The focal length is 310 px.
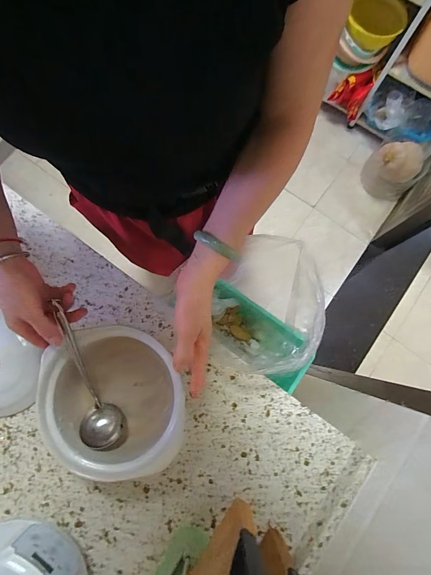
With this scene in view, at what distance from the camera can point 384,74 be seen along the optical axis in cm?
119.7

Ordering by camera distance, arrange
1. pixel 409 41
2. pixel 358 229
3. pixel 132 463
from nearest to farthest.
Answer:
pixel 132 463, pixel 409 41, pixel 358 229

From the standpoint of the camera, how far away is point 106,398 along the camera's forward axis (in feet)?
1.676

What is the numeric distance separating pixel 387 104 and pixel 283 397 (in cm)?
130.7

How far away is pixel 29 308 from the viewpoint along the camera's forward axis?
393 mm

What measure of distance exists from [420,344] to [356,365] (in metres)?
0.929

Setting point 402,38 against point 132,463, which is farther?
point 402,38

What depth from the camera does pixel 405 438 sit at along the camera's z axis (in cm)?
45.4

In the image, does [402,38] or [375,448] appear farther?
[402,38]

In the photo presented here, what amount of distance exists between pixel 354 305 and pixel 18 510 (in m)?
1.313

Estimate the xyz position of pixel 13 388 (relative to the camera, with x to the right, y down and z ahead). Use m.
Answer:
(-0.341, 0.170, 0.519)

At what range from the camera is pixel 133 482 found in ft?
1.659

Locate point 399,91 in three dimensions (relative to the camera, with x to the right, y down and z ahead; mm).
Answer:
(730, -781, 1223)

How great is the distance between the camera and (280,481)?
0.508m

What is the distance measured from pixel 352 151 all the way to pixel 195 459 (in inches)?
61.07

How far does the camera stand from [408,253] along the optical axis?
139.5 centimetres

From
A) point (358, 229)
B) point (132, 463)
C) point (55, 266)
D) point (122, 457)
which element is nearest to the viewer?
point (132, 463)

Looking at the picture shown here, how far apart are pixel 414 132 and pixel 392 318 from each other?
802 millimetres

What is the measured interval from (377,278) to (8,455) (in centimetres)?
143.7

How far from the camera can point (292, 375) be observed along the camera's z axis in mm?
594

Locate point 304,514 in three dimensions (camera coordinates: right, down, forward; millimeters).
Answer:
(143, 368, 497)

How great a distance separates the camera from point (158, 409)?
0.514 meters

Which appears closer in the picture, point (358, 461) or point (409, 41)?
point (358, 461)
